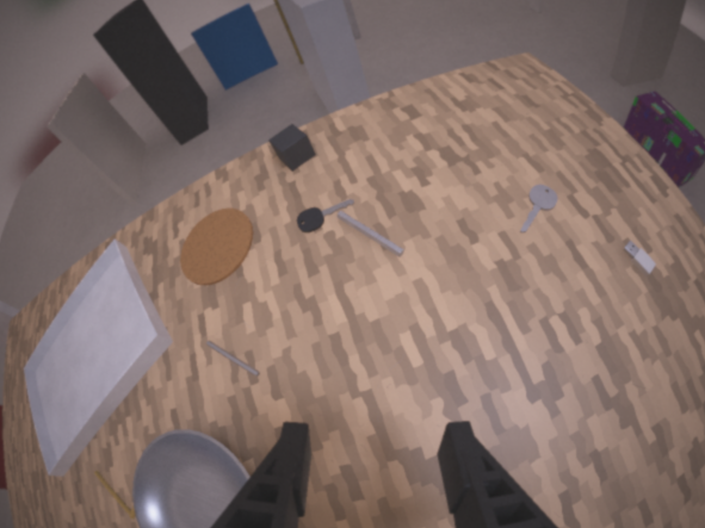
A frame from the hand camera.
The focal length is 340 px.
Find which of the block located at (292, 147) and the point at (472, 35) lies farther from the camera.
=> the point at (472, 35)
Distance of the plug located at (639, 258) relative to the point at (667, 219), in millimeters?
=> around 76 mm
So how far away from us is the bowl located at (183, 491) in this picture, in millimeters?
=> around 218 mm
